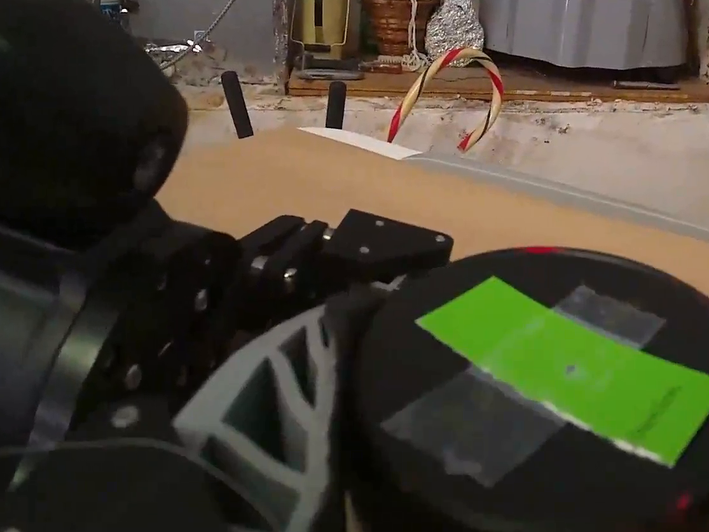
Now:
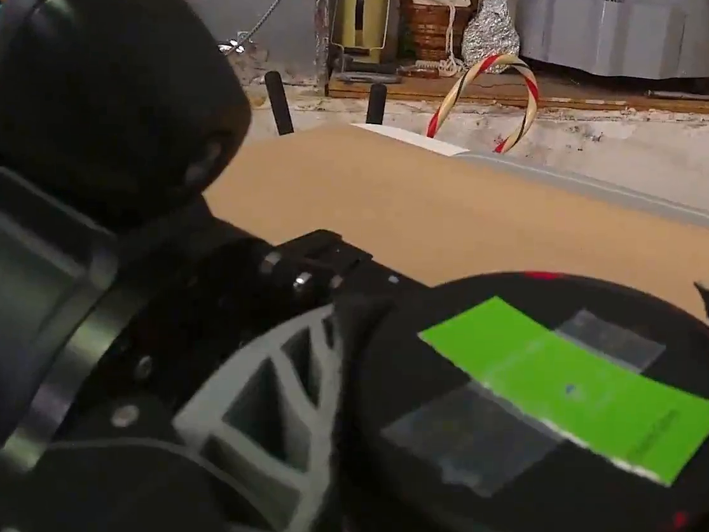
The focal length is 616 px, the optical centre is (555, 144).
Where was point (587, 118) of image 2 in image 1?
[553, 110]
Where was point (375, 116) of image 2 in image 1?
[335, 115]
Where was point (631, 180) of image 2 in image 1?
[599, 171]
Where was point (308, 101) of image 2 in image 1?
[268, 100]
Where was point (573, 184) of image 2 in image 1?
[523, 186]
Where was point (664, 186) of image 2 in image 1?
[632, 176]
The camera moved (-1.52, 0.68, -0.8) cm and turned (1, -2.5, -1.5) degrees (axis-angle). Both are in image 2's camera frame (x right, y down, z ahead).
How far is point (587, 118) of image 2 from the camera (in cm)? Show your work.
Same point in image 1: (553, 110)
Lens distortion: small
Corrected for the turn = (553, 110) rotated by (-1, 2.5, 1.5) degrees = (581, 121)
Parallax in x = 581 - 587 = -6 px, too small to triangulate
Depth by eye ≈ 146.0 cm
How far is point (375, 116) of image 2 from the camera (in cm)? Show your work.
Same point in image 1: (335, 115)
Lens distortion: small
Corrected for the turn = (335, 115) rotated by (-1, 2.5, 1.5) degrees = (366, 121)
Parallax in x = 366 - 375 = -9 px, too small to triangulate
Depth by eye ≈ 108.8 cm
